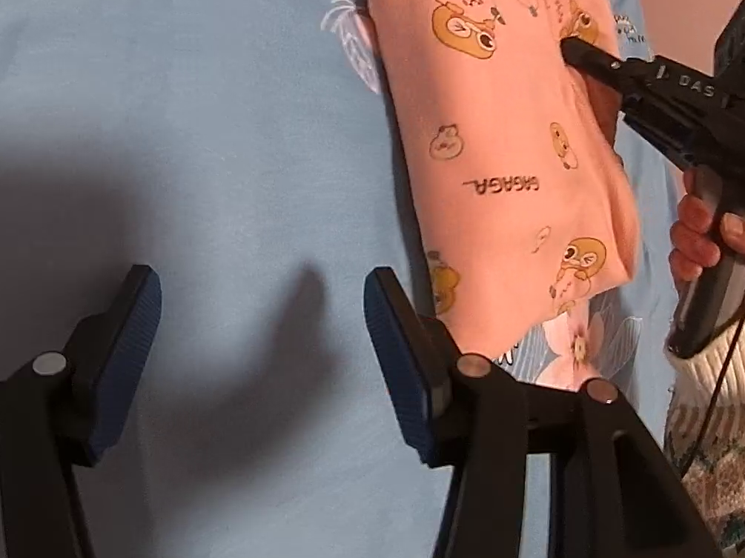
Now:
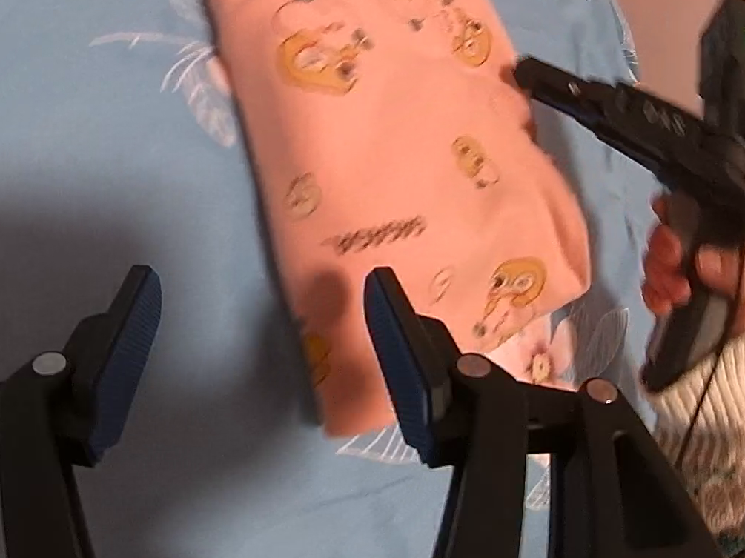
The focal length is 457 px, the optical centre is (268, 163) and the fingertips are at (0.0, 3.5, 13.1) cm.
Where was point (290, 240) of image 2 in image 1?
[434, 179]
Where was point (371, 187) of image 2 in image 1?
[502, 144]
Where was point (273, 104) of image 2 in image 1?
[424, 61]
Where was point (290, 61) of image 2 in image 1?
[443, 25]
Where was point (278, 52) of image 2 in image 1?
[432, 17]
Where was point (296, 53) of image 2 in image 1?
[447, 19]
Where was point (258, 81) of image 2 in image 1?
[409, 39]
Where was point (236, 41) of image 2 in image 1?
[388, 2]
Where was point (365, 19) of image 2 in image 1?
out of view
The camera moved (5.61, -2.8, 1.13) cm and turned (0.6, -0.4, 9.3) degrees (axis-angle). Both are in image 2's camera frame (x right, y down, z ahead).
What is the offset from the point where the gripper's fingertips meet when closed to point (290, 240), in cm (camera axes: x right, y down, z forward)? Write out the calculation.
Same point in image 1: (434, 179)
Lens distortion: small
Without the rotation = (434, 179) rotated by (-0.6, 0.4, -9.3) degrees = (438, 156)
Shift in x = 438 - 290 = 148 px
Pixels from centre = 438 - 268 = 170 px
Depth = (focal length * move right - pixels from centre * move ahead) / shift = (457 * 5.61 - 170 * 1.13) / 148 = (2563.77 - 192.1) / 148 = 2371.67 / 148 = 16.0 cm
Right of the camera = (x - centre x) * depth / focal length = (290 - 268) * 16.0 / 457 = 0.8 cm
Down from the camera = (y - centre y) * depth / focal length = (240 - 163) * 16.0 / 457 = 2.7 cm
Offset = (right, down, depth) - fingertips = (0.8, 2.7, 16.0) - (0.0, 3.5, 13.1) = (0.8, -0.8, 2.9) cm
Between the fingers? no
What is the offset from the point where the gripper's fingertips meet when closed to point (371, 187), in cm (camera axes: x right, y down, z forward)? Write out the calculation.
Same point in image 1: (502, 144)
Lens distortion: too large to triangulate
Depth by eye: about 15.5 cm
Right of the camera = (x - centre x) * depth / focal length = (371 - 268) * 15.5 / 457 = 3.5 cm
Down from the camera = (y - centre y) * depth / focal length = (187 - 163) * 15.5 / 457 = 0.8 cm
Offset = (right, down, depth) - fingertips = (3.5, 0.8, 15.5) - (0.0, 3.5, 13.1) = (3.5, -2.7, 2.4) cm
Between the fingers? no
